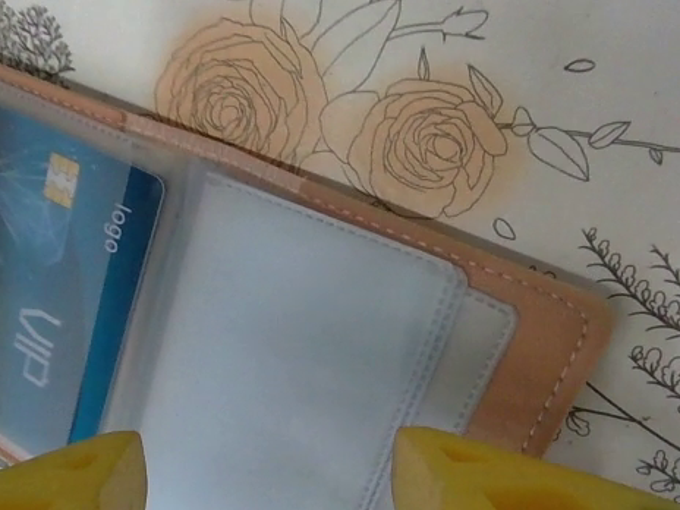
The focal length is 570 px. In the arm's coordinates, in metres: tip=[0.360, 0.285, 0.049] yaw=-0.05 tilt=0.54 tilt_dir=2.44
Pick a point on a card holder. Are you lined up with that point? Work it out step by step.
Card holder: at (308, 321)
Where the gripper would land: (331, 389)
Offset right in the picture ≈ -0.005 m
Offset up in the picture ≈ 0.015 m
Picture right, in the arm's axes = (cos(yaw), sin(yaw)) = (cos(-0.05), sin(-0.05)) = (0.999, -0.050)
Picture up, in the arm's axes = (-sin(yaw), cos(yaw)) = (0.050, 0.999)
Move = offset right × picture right + offset up × picture up = -0.005 × (0.999, -0.050) + 0.015 × (0.050, 0.999) = (-0.004, 0.015) m
New position = tip + move = (0.360, 0.285) + (-0.004, 0.015) = (0.356, 0.300) m
Distance to move = √((-0.004)² + 0.015²) = 0.016 m
Lined up (within 0.02 m)? 0.016 < 0.02, so yes
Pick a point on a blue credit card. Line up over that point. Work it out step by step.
Blue credit card: at (60, 214)
Where the gripper would land: (331, 389)
Offset right in the picture ≈ -0.063 m
Offset up in the picture ≈ 0.037 m
Picture right, in the arm's axes = (cos(yaw), sin(yaw)) = (cos(-0.05), sin(-0.05)) = (0.999, -0.050)
Picture up, in the arm's axes = (-sin(yaw), cos(yaw)) = (0.050, 0.999)
Move = offset right × picture right + offset up × picture up = -0.063 × (0.999, -0.050) + 0.037 × (0.050, 0.999) = (-0.061, 0.040) m
New position = tip + move = (0.360, 0.285) + (-0.061, 0.040) = (0.299, 0.325) m
Distance to move = √((-0.061)² + 0.040²) = 0.073 m
Lined up before the move (within 0.02 m)? 0.073 ≥ 0.02, so no
